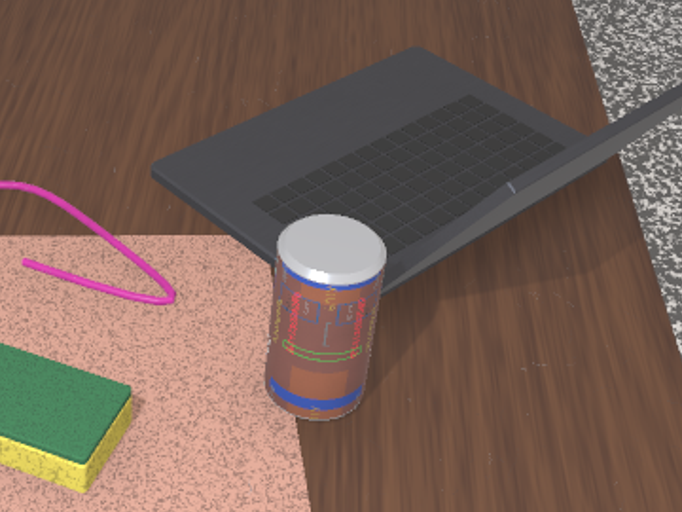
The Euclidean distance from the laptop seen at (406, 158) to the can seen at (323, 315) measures 31.5 centimeters.
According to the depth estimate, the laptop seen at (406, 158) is 103.8 centimeters from the camera.
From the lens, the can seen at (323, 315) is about 75.2 centimeters away.
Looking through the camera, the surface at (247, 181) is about 99.1 centimeters away.
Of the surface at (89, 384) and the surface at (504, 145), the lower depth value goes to the surface at (89, 384).
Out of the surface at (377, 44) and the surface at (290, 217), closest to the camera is the surface at (290, 217).
